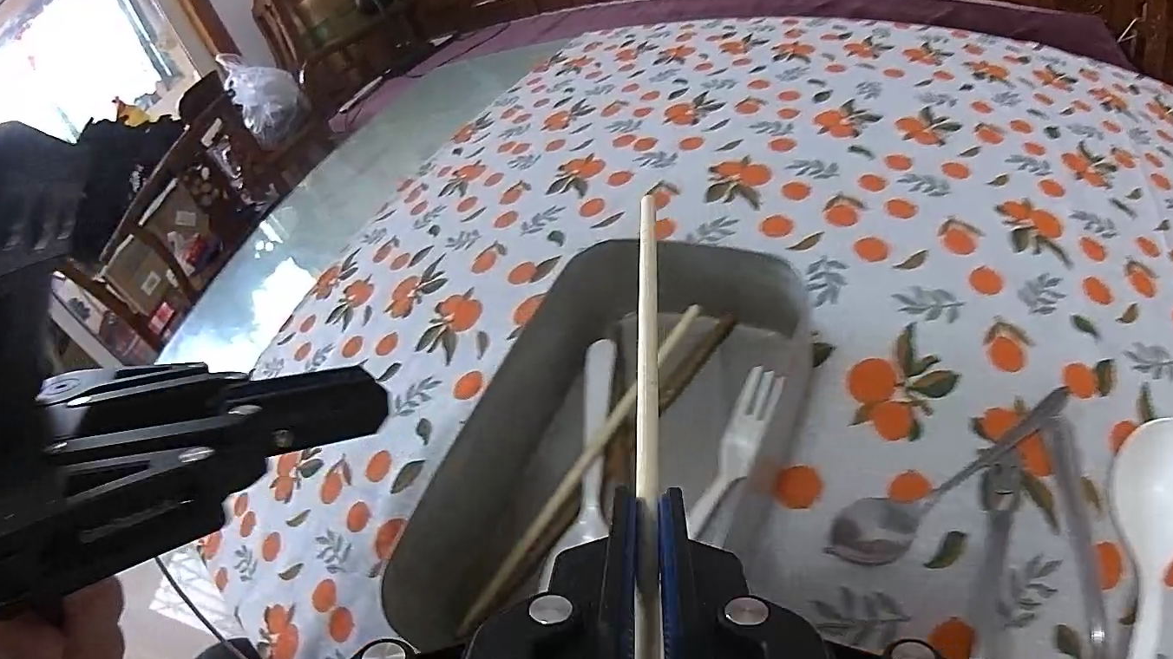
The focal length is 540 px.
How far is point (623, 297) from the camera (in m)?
0.29
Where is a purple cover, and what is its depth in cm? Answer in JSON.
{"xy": [994, 18], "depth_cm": 68.1}
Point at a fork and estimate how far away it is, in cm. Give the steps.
Position in the image: (758, 397)
Endpoints: (704, 528), (769, 371)
Size in the image = √((769 − 704)² + (528 − 371)²) = 170 px
Actual size ≈ 7.3 cm
Distance = focal length × actual size ÷ size in the image = 540 × 7.3 ÷ 170 = 23.2 cm
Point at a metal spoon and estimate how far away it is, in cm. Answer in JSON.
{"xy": [874, 531], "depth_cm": 19.9}
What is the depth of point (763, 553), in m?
0.21
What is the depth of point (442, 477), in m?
0.21
